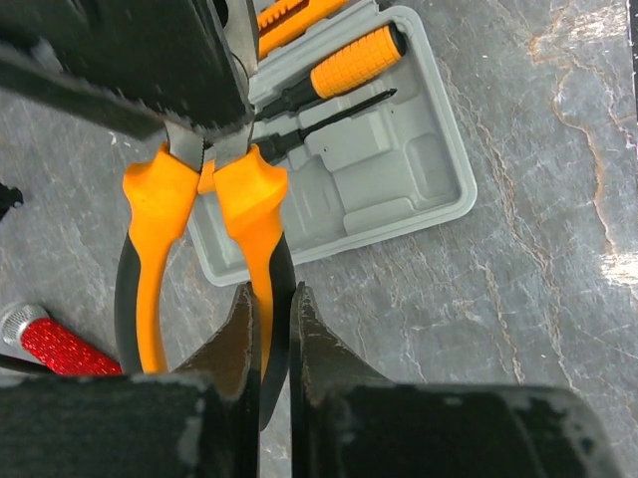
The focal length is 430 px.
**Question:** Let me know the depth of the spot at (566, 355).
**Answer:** The depth is 25.2 cm.

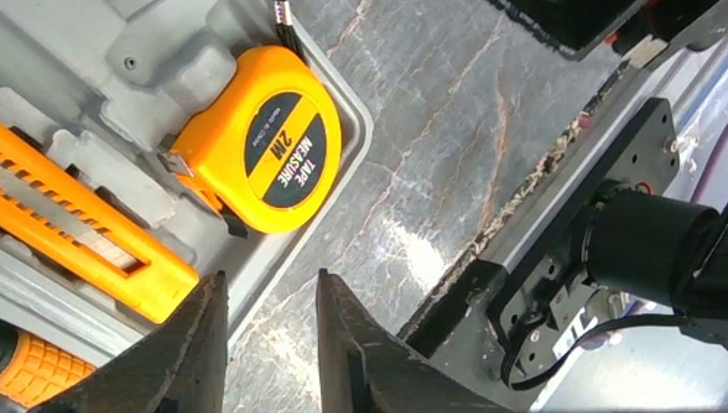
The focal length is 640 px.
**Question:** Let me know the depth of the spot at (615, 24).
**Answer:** The depth is 16.8 cm.

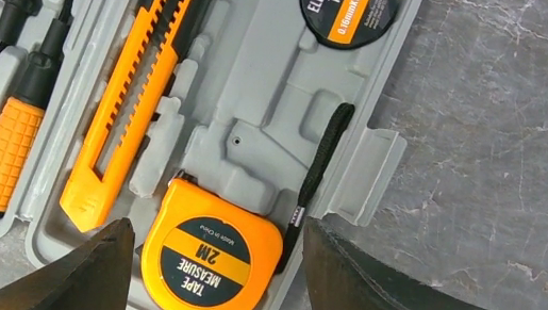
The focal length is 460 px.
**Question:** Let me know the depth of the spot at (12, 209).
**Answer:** The depth is 20.0 cm.

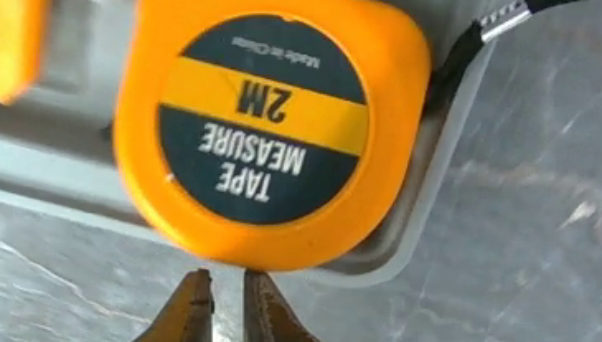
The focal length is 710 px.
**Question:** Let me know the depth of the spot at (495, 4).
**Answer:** The depth is 15.3 cm.

